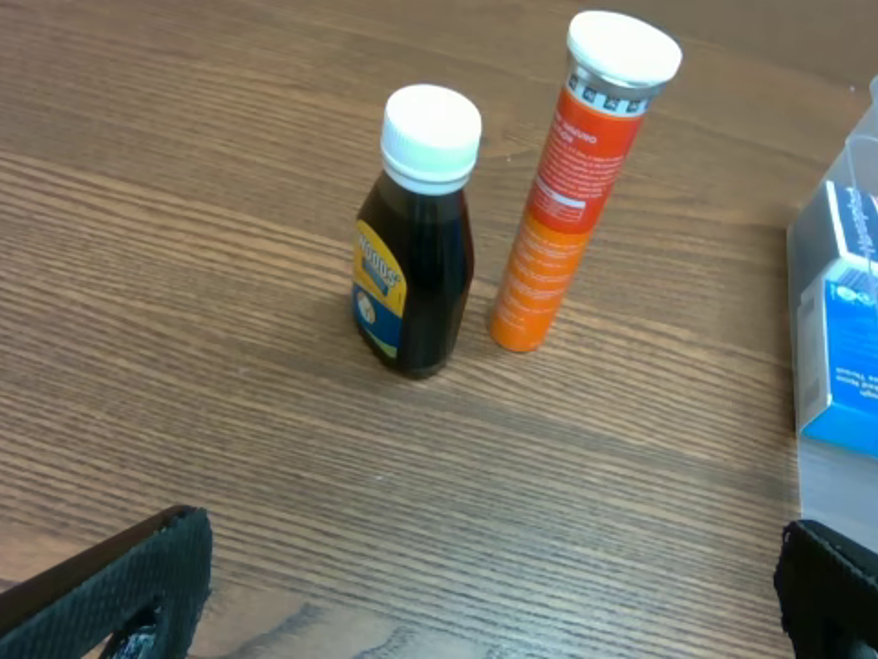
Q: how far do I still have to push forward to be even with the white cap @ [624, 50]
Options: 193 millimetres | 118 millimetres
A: 118 millimetres
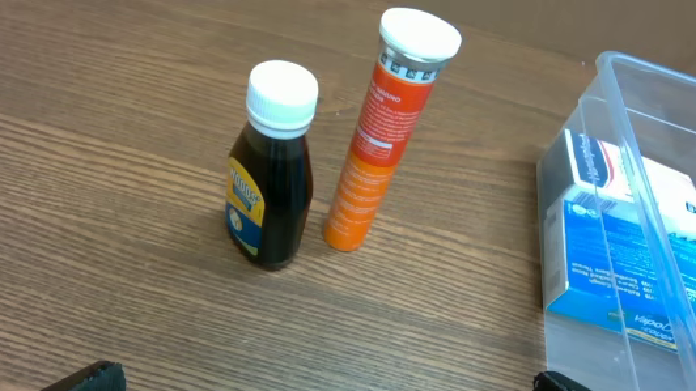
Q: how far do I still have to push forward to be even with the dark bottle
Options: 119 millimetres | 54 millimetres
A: 119 millimetres
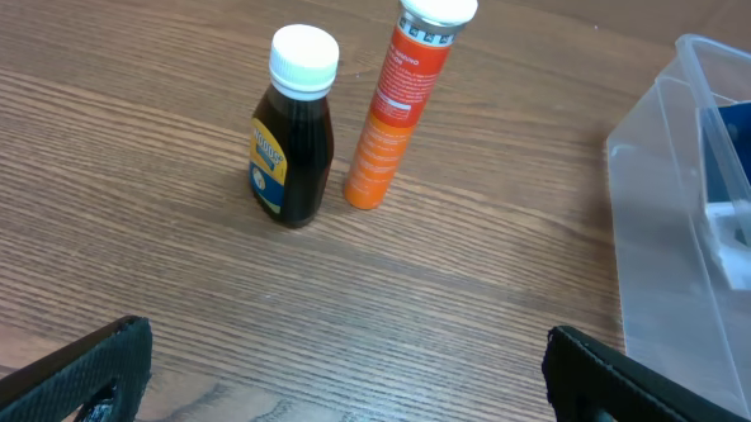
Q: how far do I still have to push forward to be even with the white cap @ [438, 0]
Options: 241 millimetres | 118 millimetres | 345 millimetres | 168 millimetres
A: 118 millimetres
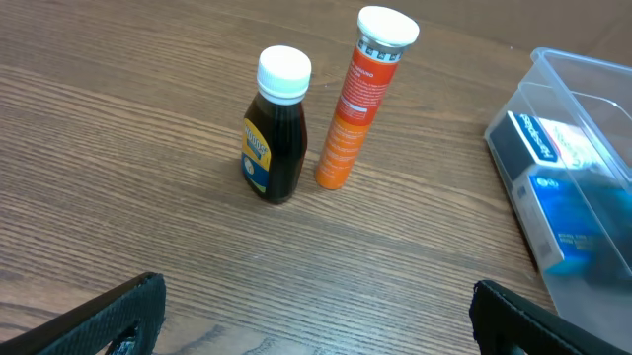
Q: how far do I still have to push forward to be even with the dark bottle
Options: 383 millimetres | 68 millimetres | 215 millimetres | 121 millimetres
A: 121 millimetres
